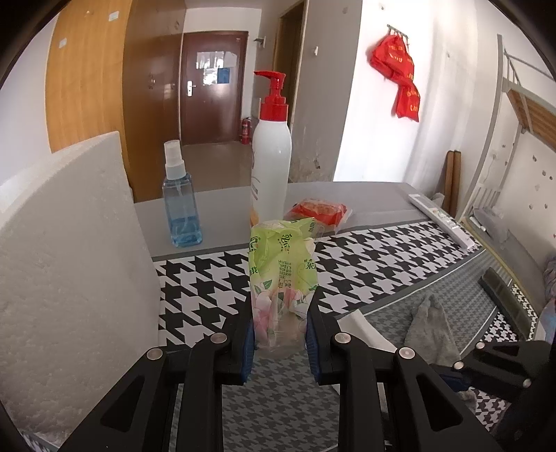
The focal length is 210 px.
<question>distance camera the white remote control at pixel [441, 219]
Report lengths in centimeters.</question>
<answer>around 35.0 centimeters</answer>
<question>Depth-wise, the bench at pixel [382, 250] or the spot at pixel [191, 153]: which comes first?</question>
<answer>the bench at pixel [382, 250]</answer>
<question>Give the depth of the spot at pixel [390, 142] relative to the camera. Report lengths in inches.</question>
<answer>around 49.7 inches</answer>
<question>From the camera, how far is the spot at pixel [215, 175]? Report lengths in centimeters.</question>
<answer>around 217.5 centimeters</answer>
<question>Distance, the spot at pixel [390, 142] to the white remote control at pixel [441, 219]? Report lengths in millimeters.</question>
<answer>around 1217 millimeters</answer>
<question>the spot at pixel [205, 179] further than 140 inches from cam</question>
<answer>no</answer>
